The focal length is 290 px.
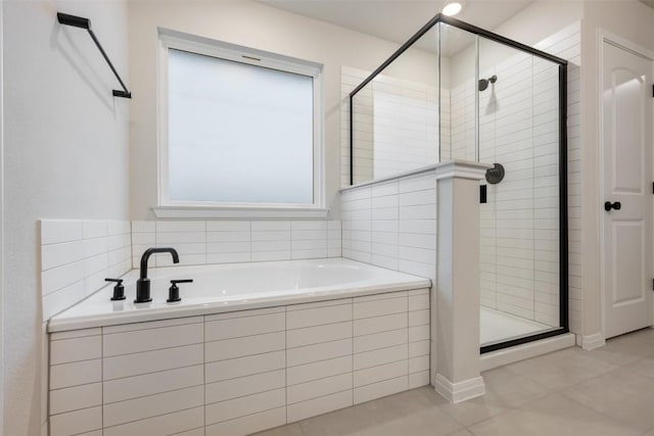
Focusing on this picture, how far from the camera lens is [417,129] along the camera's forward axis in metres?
2.39

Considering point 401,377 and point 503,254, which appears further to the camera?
point 503,254

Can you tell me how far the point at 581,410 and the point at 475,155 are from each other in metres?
1.60

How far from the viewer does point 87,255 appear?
1.22 metres

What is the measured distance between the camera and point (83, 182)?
1.23 metres

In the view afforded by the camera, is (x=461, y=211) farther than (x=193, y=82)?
No

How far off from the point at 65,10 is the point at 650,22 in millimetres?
3704

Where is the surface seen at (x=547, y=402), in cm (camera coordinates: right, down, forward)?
(99, 83, 131)

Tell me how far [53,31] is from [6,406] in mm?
1189

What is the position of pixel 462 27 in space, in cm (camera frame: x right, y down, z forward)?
(78, -110, 168)

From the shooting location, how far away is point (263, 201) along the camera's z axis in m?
2.30

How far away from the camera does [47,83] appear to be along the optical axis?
0.97m

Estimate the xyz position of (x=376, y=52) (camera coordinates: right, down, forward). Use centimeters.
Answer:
(44, -149, 261)

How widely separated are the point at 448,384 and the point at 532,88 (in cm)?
213

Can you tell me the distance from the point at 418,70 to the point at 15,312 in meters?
2.66

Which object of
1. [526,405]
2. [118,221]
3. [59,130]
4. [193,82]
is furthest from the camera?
[193,82]

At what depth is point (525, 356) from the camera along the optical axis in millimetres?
1726

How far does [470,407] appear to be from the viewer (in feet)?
4.20

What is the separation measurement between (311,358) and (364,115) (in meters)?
1.97

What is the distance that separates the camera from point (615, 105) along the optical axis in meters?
2.01

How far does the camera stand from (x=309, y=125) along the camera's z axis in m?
2.46

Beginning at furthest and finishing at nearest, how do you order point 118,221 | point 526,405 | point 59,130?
point 118,221
point 526,405
point 59,130

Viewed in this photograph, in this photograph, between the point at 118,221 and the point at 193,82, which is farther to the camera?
the point at 193,82
